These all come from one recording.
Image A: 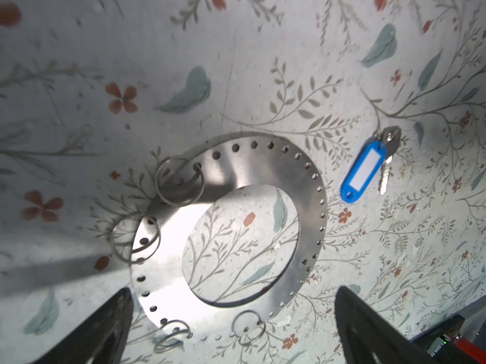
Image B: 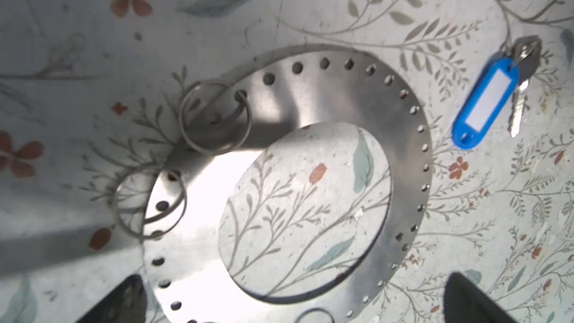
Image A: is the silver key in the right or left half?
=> right
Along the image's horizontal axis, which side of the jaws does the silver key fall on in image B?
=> right
